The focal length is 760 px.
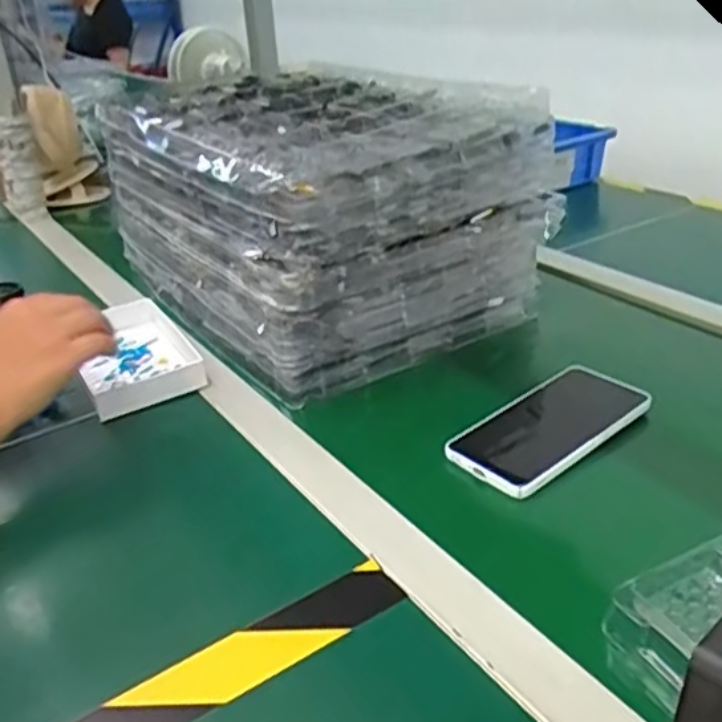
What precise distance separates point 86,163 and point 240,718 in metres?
1.228

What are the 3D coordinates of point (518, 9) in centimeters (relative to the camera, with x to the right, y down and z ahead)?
(33.5, -74.7, 163.0)

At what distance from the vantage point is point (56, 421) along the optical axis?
0.653m

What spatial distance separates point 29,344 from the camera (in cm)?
55.2

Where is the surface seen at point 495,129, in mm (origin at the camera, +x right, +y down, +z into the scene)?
(126, -217, 715)

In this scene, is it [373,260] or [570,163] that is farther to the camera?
[570,163]

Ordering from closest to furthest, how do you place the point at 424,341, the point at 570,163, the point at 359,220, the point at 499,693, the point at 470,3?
1. the point at 499,693
2. the point at 359,220
3. the point at 424,341
4. the point at 570,163
5. the point at 470,3

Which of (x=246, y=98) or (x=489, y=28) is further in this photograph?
(x=489, y=28)

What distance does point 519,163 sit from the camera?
76.2cm

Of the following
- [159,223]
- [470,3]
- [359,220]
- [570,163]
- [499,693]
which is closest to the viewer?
[499,693]

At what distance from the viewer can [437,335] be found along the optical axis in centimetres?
74.3

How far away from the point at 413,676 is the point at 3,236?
1.067m

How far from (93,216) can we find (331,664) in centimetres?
115.7

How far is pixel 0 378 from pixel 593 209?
3.165 ft

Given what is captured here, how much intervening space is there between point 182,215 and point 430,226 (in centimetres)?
29.8

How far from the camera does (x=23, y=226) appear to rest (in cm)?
120.5

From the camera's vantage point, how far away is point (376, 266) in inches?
26.16

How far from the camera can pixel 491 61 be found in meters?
1.699

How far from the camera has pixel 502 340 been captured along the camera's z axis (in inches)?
31.24

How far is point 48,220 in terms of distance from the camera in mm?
1219

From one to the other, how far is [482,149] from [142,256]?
18.25 inches

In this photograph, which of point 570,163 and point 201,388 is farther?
point 570,163

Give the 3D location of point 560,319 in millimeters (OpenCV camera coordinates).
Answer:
(209, -44, 800)
